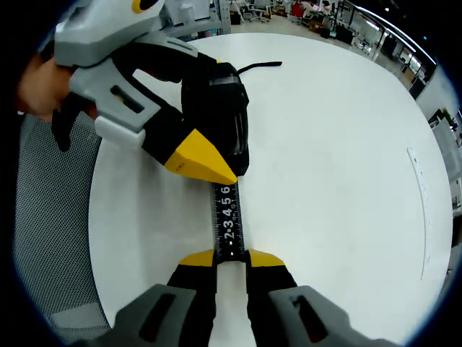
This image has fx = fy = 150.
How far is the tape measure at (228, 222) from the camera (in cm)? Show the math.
Actual size ≈ 2.3 cm
Edge pixels: (213, 224), (241, 221)
Size in pixels = √((241 − 213)² + (224 − 221)²) = 28 px
Distance = focal length × actual size ÷ size in pixels = 150 × 2.3 ÷ 28 = 12.3 cm
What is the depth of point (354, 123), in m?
0.167
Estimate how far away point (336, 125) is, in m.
0.165
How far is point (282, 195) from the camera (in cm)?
14.0
